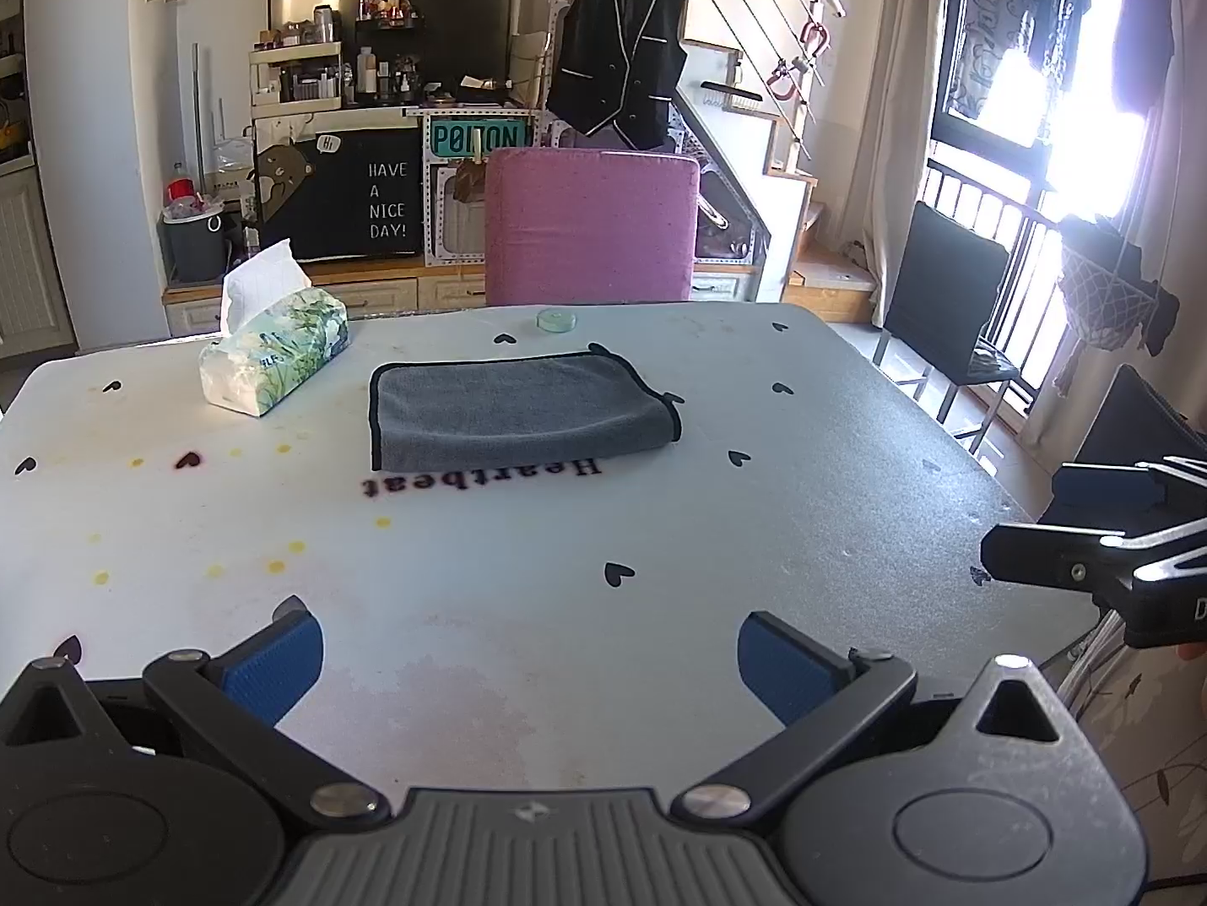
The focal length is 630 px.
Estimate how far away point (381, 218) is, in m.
2.13
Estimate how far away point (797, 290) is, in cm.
260.3
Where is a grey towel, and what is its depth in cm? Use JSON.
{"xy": [458, 415], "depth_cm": 62.5}
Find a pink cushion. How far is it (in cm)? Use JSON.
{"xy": [576, 225], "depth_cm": 198.7}
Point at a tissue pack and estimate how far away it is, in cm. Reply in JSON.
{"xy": [247, 370], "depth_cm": 58.9}
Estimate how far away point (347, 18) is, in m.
1.79
